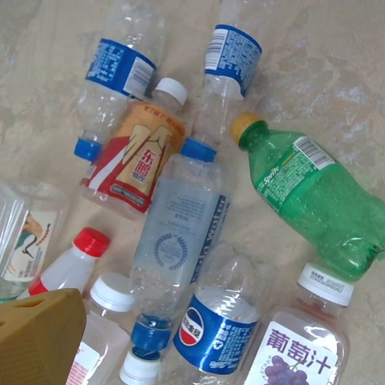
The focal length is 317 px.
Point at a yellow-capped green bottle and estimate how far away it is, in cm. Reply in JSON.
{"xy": [329, 205], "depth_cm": 21.5}
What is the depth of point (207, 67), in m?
0.26
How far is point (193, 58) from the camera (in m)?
0.33
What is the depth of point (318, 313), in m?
0.23
